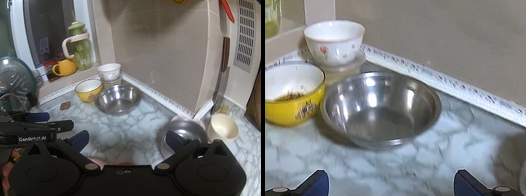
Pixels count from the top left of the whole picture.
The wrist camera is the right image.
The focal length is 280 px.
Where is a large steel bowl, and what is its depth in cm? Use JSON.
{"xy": [381, 108], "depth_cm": 49.1}
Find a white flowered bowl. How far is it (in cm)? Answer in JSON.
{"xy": [334, 41], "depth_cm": 44.3}
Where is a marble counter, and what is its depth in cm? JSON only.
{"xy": [358, 173], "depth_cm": 38.4}
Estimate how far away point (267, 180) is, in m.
0.36
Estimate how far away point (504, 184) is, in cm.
37.8
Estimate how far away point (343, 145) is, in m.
0.43
